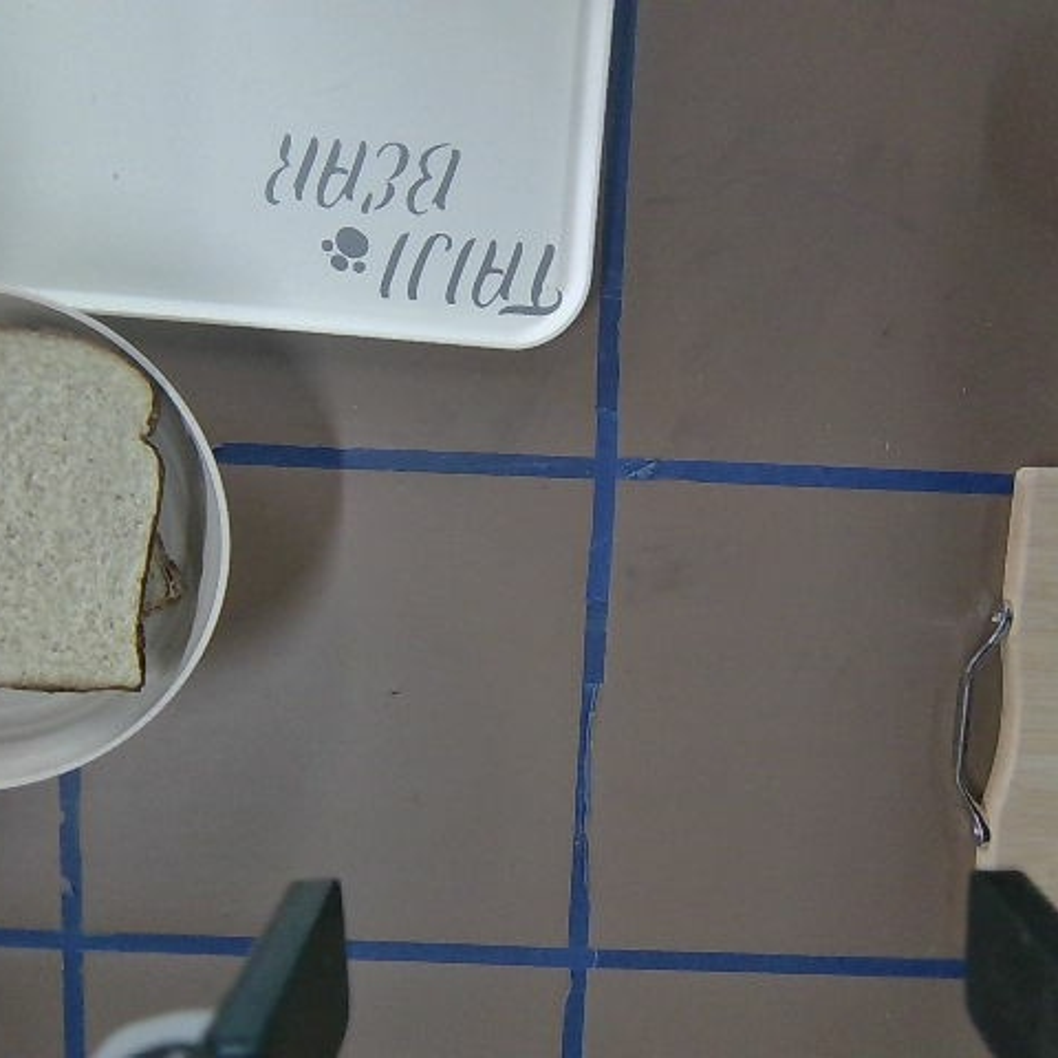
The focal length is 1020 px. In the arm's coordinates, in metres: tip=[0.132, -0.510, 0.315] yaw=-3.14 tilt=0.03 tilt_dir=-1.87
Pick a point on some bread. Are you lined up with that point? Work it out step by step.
Bread: at (12, 468)
Spot straight below the gripper: (596, 608)
Error right in the image ≈ -0.226 m
Error up in the image ≈ 0.070 m
Image right, in the arm's axes = (cos(yaw), sin(yaw)) = (cos(-3.14), sin(-3.14)) = (-1.000, -0.002)
Image up, in the arm's axes = (-sin(yaw), cos(yaw)) = (0.002, -1.000)
Move = error right · image right + error up · image up = -0.226 · (-1.000, -0.002) + 0.070 · (0.002, -1.000) = (0.226, -0.070) m
Target = tip + move = (0.132, -0.510) + (0.226, -0.070) = (0.358, -0.580) m
Length of the move = √(0.226² + (-0.070)²) = 0.237 m
Lined up (within 0.02 m)? 0.237 ≥ 0.02, so no
